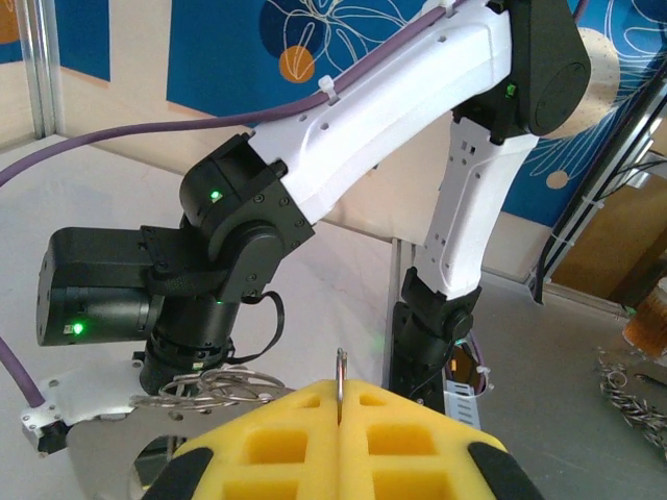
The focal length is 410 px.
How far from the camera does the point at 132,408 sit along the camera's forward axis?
28.3 centimetres

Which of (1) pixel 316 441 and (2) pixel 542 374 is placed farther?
(2) pixel 542 374

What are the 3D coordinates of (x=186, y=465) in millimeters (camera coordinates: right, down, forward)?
(-22, 32, 61)

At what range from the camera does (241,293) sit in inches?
10.35

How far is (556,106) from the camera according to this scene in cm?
31.0

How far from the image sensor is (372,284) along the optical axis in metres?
0.682

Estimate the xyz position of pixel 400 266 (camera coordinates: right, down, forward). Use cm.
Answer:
(12.2, 3.1, 75.4)

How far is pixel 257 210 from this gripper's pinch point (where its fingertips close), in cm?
16.9

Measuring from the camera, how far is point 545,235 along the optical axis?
0.775 meters

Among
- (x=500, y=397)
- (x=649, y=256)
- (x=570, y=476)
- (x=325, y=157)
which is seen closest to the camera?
(x=325, y=157)

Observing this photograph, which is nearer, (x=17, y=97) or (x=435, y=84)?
(x=435, y=84)

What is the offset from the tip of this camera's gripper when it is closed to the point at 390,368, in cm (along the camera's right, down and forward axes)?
(7.2, 12.1, 44.4)

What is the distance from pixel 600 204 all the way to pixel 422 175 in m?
0.309

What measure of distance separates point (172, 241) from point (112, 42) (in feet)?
2.191

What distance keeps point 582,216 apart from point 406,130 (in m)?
0.599

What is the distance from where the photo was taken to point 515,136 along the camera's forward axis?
0.334 meters

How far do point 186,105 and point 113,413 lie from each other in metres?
0.632

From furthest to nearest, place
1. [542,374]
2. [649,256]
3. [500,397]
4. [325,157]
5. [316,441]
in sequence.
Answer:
[649,256]
[542,374]
[500,397]
[325,157]
[316,441]

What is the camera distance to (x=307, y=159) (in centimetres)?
24.9

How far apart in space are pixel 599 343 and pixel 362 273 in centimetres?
44.2

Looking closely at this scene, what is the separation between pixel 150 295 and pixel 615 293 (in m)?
1.155

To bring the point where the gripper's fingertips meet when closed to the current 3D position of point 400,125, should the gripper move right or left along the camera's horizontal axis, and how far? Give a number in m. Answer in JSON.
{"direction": "right", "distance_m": 0.042}

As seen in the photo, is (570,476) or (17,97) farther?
(17,97)

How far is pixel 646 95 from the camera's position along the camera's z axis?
2.043 ft

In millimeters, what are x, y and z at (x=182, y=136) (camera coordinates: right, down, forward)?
(-296, -220, 799)

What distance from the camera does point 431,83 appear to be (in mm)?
263

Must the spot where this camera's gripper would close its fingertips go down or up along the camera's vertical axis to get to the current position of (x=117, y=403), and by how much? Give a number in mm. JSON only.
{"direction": "down", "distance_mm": 73}
